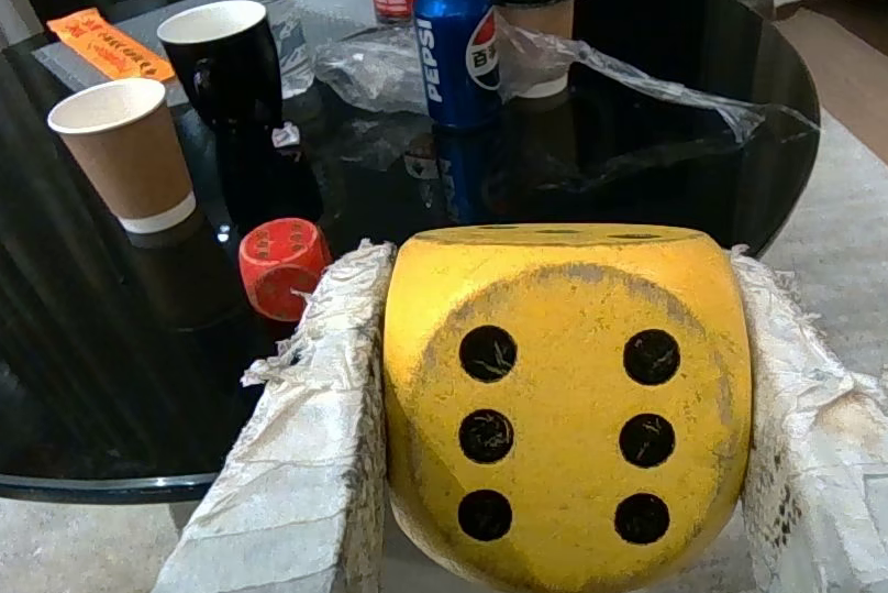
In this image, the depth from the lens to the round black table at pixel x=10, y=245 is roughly 556 millimeters.
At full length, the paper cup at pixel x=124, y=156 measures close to 115 millimeters.
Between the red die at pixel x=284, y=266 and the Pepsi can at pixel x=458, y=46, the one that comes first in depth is the red die.
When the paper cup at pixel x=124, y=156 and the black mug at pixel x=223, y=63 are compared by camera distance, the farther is the black mug.
